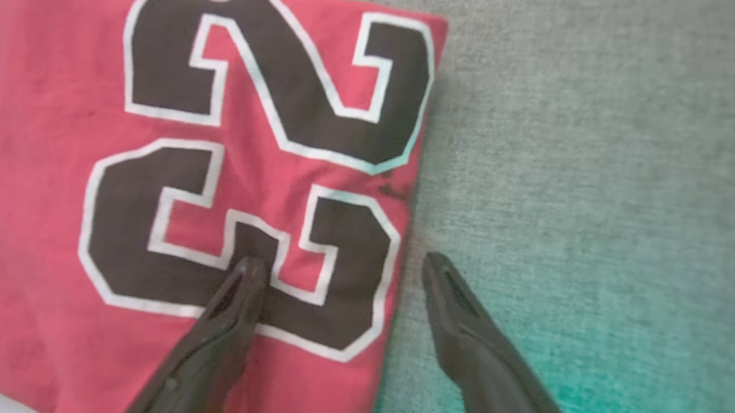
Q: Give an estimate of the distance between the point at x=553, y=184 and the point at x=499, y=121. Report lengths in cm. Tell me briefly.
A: Measured point to point, the point at x=553, y=184 and the point at x=499, y=121 are 2.2 cm apart.
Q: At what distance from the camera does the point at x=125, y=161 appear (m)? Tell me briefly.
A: The distance between the lens and the point at x=125, y=161 is 0.091 m.
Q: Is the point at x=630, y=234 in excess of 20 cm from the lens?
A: No.
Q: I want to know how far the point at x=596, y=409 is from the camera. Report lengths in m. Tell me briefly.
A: Relative to the camera, the point at x=596, y=409 sits at a depth of 0.084 m.
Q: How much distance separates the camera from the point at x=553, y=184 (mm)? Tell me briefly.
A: The depth of the point at x=553, y=184 is 101 mm.
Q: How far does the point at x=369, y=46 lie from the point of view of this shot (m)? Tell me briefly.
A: Seen from the camera, the point at x=369, y=46 lies at a depth of 0.099 m.
